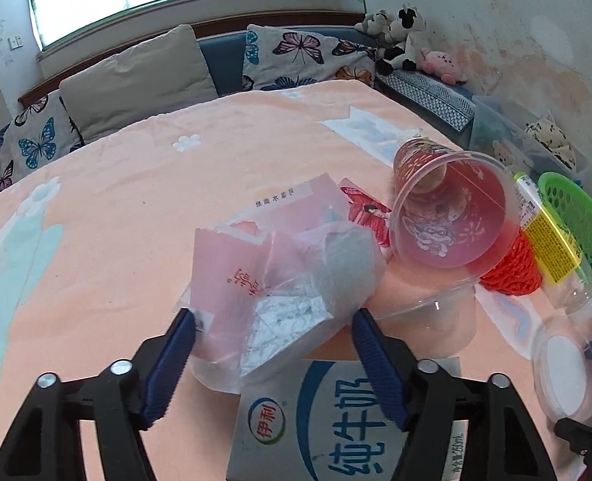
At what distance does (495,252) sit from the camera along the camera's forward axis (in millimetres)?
154

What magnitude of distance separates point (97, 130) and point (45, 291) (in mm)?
959

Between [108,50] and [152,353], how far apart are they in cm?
186.0

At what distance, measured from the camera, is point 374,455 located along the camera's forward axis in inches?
3.38

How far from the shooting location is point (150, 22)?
1.11 meters

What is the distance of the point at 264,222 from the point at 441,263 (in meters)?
0.13

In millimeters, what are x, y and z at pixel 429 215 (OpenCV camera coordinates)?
(109, -20, 206)

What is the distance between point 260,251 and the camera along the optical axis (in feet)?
0.42

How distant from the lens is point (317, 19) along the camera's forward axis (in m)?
1.18

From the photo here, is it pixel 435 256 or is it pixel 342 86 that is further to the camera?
pixel 342 86

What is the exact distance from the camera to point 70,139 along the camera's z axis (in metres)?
0.78

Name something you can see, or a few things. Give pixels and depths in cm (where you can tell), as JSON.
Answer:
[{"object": "milk carton", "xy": [316, 421], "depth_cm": 9.8}, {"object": "peach-coloured blanket", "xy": [101, 215], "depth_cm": 24.5}, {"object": "crumpled clear plastic bag", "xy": [284, 287]}]

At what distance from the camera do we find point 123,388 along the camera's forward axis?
0.06 meters

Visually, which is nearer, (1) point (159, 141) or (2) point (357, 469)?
(2) point (357, 469)

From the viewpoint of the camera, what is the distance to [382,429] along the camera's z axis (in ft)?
0.31

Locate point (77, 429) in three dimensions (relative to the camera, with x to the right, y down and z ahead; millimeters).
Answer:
(-64, 58, 49)

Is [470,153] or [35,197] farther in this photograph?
[35,197]

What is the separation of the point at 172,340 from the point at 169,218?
177mm
